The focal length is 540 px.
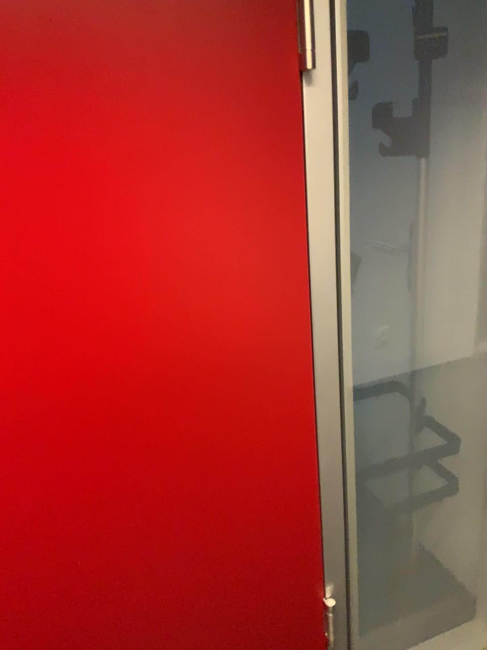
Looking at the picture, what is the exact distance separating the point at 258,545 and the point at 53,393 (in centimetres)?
51

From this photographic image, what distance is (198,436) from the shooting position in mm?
923

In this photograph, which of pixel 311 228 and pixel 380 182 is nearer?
pixel 311 228

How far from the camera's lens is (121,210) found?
77cm

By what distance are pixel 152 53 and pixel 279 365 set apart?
1.71 ft

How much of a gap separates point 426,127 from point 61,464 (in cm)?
117

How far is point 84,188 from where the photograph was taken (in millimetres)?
740

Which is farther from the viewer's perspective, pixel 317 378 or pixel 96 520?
pixel 317 378

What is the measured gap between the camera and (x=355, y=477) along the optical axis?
213 centimetres

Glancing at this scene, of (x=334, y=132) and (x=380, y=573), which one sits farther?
(x=380, y=573)

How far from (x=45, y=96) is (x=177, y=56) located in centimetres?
18

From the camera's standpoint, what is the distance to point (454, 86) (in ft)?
4.18

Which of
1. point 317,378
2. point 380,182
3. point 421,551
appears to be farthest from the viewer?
point 380,182

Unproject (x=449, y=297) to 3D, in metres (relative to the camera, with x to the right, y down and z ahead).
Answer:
(0.55, -0.06, 1.44)

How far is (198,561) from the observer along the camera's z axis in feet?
3.28

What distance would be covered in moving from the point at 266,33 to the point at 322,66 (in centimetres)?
10

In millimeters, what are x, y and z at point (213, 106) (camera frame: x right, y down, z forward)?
(-42, -302, 771)

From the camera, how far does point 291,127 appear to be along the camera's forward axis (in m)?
0.82

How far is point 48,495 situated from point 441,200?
115cm

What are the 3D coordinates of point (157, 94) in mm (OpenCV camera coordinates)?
(-117, -307, 739)

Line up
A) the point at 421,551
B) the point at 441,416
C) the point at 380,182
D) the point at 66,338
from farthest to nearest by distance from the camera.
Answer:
1. the point at 380,182
2. the point at 441,416
3. the point at 421,551
4. the point at 66,338

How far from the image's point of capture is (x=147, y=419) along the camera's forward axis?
0.88m

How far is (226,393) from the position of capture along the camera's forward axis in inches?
36.1
